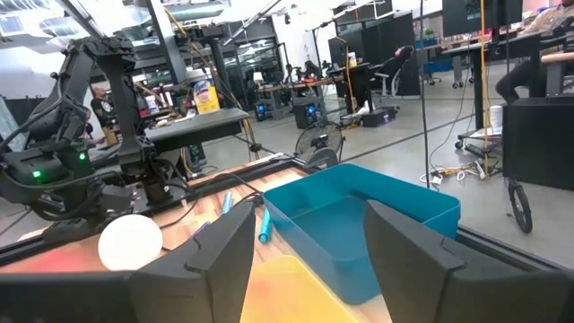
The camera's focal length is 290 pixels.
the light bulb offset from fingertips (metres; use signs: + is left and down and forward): (0.16, 0.12, 0.14)
